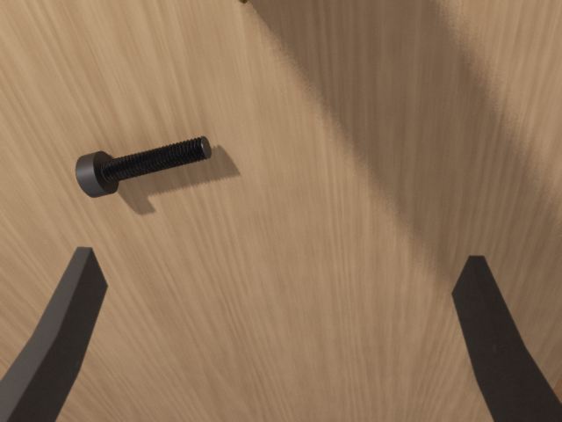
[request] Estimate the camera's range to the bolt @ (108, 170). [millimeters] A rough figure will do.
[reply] 397 mm, roughly.
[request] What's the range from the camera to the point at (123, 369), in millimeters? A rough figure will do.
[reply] That's 678 mm.
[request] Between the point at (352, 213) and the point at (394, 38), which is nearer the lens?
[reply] Closer: the point at (394, 38)
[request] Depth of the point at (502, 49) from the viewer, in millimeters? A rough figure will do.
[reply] 352 mm.
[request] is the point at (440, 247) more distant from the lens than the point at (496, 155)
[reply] yes
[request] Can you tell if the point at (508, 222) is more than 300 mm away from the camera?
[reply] yes
